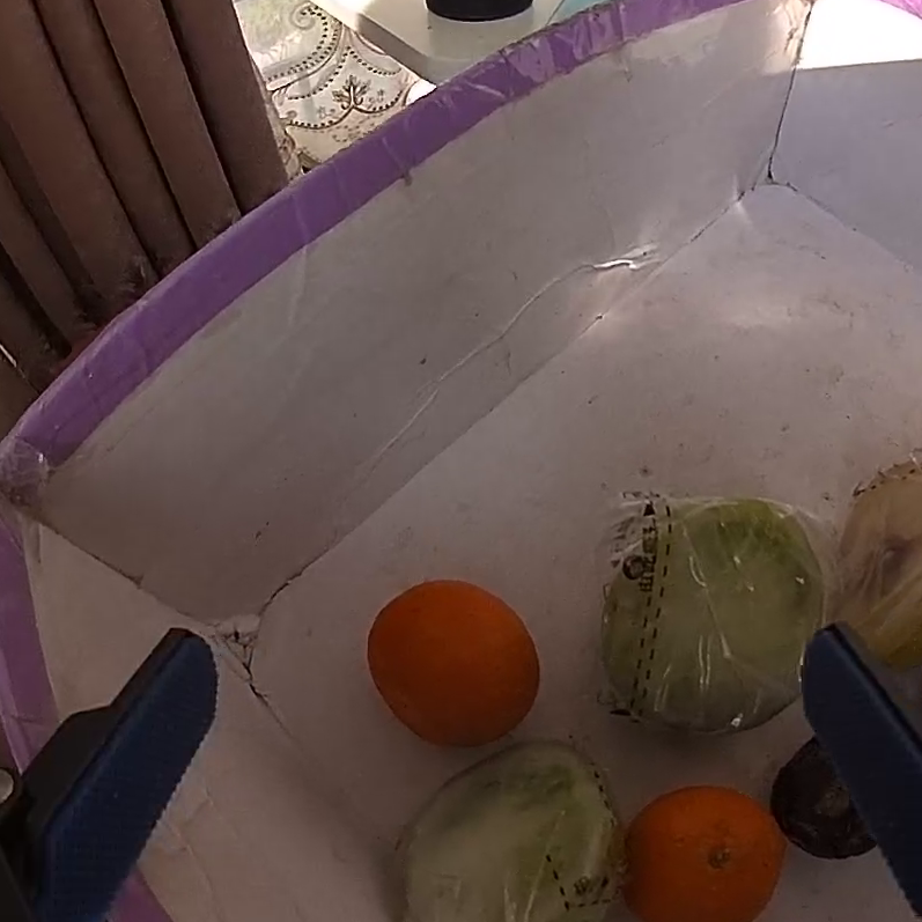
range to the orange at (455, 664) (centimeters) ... 16.4
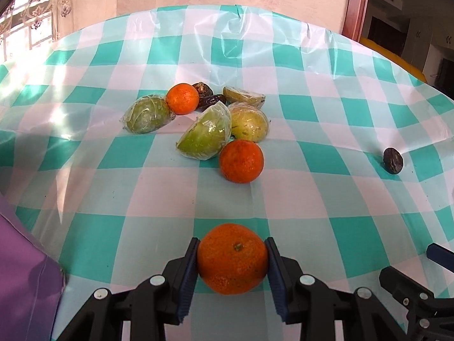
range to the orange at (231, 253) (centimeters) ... 9.5
